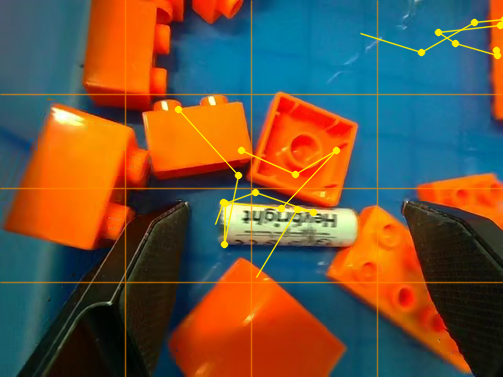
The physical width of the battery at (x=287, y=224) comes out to 13 millimetres.
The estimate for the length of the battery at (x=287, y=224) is 46 millimetres.
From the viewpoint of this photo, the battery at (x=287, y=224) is 99 millimetres away.
